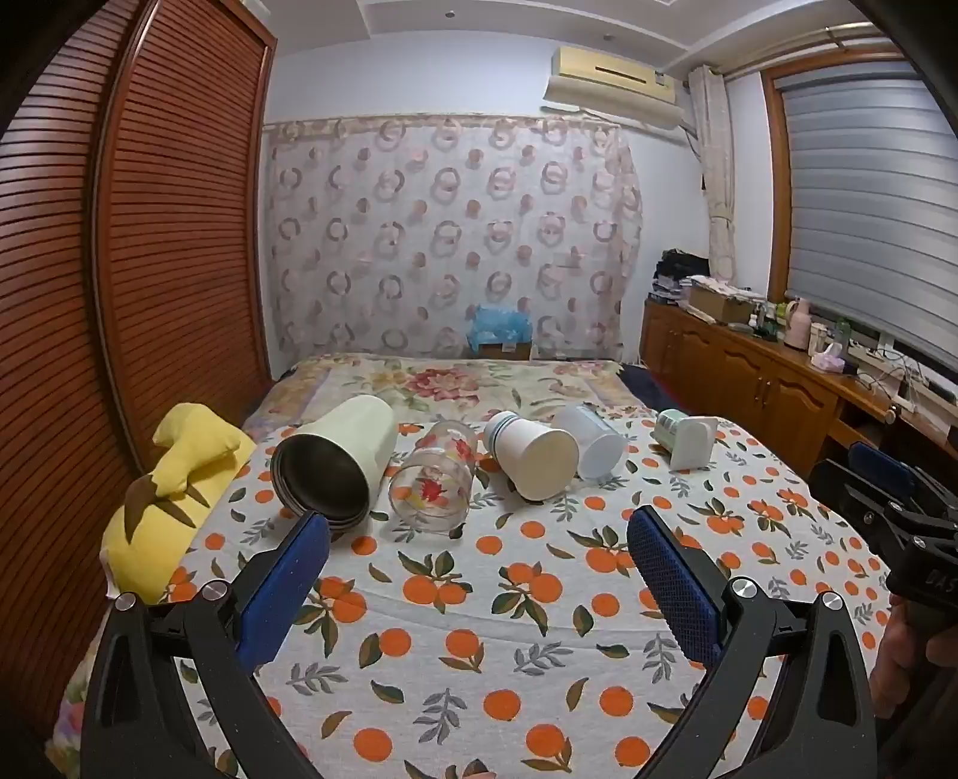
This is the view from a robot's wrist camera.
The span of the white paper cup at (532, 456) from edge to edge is 6.5 centimeters.
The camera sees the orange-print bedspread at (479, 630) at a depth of 20.8 centimeters.
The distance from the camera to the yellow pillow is 39.2 centimeters.
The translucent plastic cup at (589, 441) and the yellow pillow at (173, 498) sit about 56.6 centimeters from each other.
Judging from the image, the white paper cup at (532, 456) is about 9.5 centimeters long.
